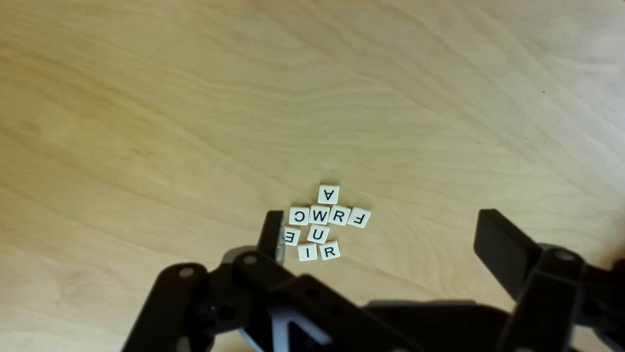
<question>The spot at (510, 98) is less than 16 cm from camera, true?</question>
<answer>No</answer>
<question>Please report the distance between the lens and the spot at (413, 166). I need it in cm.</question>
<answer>Roughly 33.8 cm.</answer>
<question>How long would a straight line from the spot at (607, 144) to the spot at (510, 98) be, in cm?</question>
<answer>About 11.3 cm.</answer>
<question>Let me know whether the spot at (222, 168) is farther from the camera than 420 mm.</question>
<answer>No</answer>
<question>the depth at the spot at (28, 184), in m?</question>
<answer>Roughly 0.325 m from the viewpoint.</answer>
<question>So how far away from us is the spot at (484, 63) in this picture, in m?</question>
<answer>The spot at (484, 63) sits about 0.303 m away.</answer>
